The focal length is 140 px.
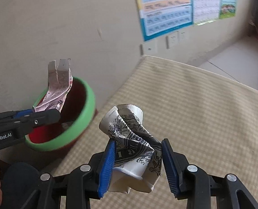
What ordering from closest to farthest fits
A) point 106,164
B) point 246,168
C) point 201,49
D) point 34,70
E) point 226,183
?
point 226,183 < point 106,164 < point 246,168 < point 34,70 < point 201,49

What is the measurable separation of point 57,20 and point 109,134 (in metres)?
0.468

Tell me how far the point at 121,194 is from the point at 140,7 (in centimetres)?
65.4

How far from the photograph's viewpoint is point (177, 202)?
175mm

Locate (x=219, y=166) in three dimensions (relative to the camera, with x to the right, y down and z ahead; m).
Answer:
(0.164, 0.113, 0.191)

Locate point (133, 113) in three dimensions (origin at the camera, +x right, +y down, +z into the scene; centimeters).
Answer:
(0.4, 0.7, 11.6)

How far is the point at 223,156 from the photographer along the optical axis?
0.200 metres

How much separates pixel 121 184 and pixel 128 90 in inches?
10.69

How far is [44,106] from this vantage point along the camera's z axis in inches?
6.60

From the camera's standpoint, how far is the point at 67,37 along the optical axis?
42.7 centimetres

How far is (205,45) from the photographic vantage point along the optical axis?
89.5 cm

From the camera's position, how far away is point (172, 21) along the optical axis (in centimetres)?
61.2

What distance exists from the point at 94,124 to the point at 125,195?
0.173 metres

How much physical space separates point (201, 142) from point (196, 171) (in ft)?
0.634

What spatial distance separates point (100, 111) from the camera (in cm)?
33.0

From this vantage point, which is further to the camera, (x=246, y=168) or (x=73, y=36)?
(x=73, y=36)

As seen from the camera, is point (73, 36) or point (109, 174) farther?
point (73, 36)

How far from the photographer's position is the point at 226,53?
3.492 feet

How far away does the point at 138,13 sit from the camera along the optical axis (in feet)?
1.649

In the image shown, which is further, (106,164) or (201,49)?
(201,49)

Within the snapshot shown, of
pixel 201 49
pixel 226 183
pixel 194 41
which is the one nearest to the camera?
pixel 226 183

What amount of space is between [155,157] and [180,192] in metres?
0.047

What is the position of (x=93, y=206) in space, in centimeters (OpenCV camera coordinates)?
(-6.9, 18.7, 19.6)
